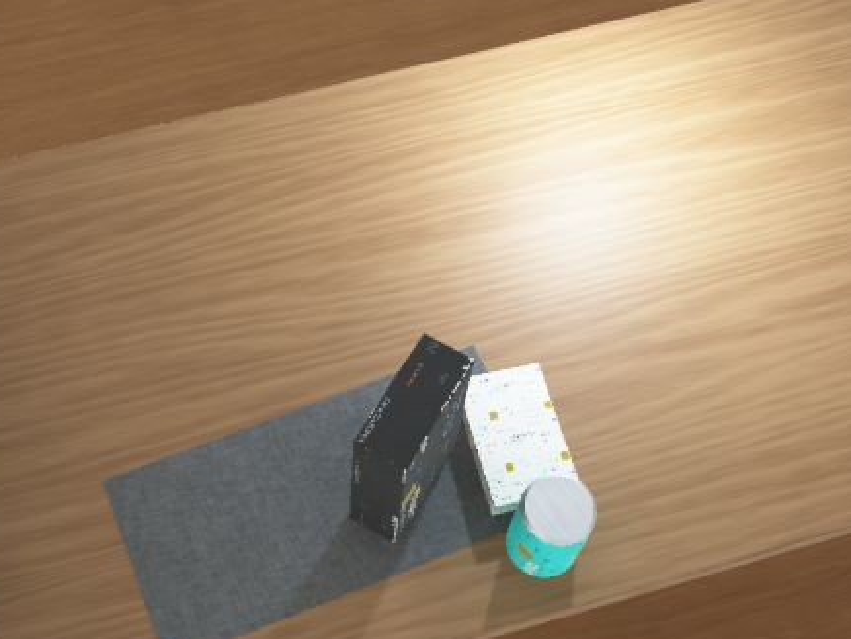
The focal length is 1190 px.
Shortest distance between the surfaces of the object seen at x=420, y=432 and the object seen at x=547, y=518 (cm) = 9.4 cm
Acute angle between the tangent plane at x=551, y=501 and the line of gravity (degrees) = 90 degrees
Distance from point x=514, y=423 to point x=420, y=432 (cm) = 23.5 cm
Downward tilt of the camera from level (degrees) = 60 degrees
